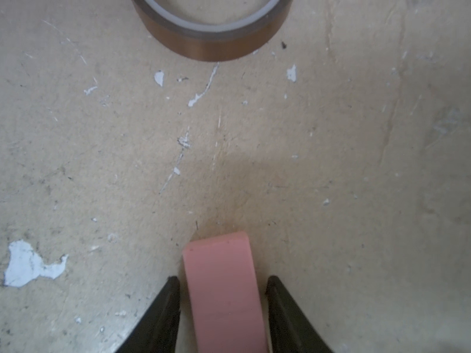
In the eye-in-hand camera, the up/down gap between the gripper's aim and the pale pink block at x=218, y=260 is 1.7 cm up.
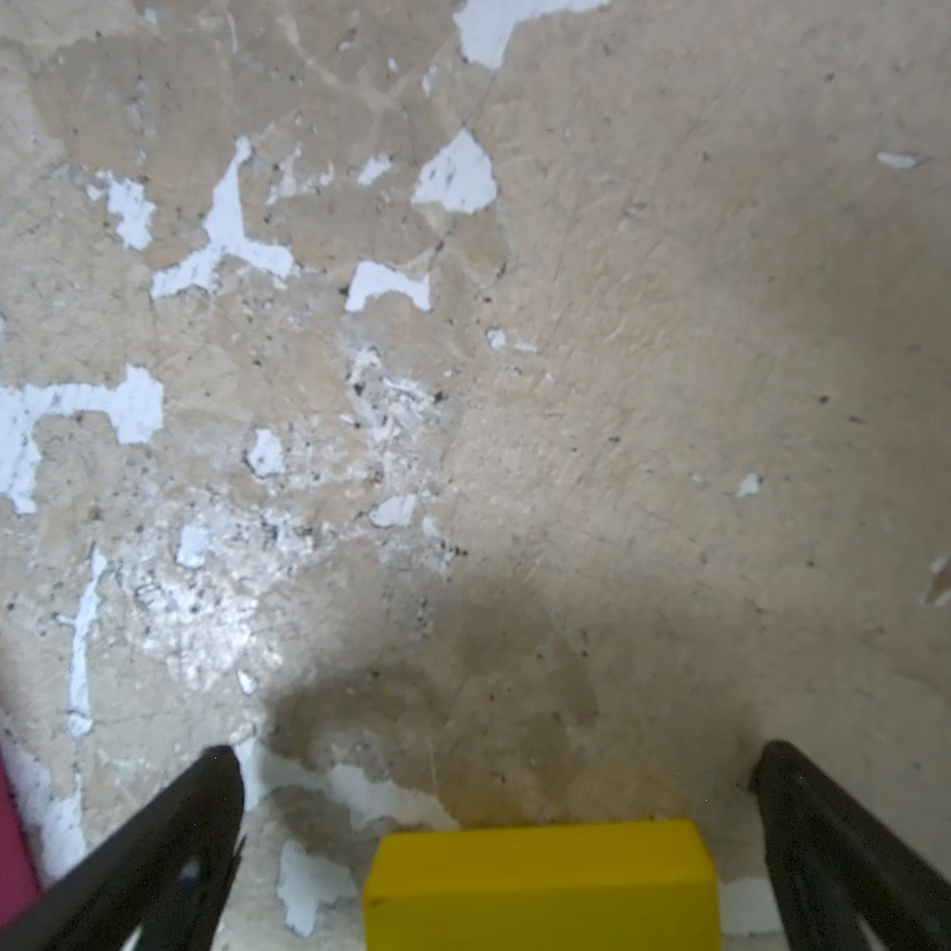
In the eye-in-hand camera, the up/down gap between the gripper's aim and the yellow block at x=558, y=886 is 0.8 cm down.
